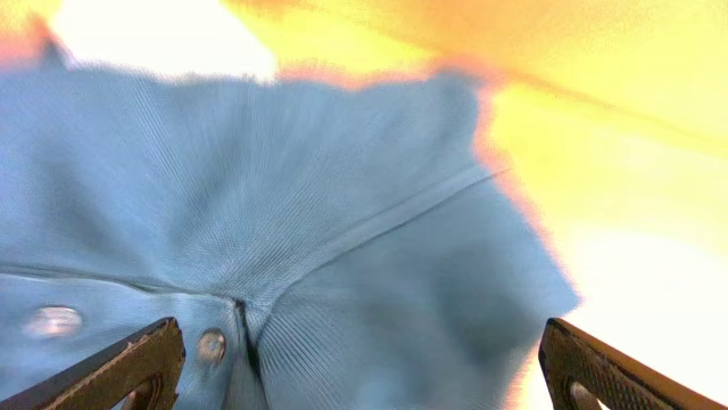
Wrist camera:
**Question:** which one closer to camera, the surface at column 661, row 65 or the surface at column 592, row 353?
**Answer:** surface at column 592, row 353

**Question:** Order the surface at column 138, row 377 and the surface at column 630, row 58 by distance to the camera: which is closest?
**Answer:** surface at column 138, row 377

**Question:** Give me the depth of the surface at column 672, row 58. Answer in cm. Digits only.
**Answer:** 24.0

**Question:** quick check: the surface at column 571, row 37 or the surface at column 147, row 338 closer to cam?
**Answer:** surface at column 147, row 338

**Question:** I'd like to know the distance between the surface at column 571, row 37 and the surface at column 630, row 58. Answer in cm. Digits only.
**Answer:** 4.6

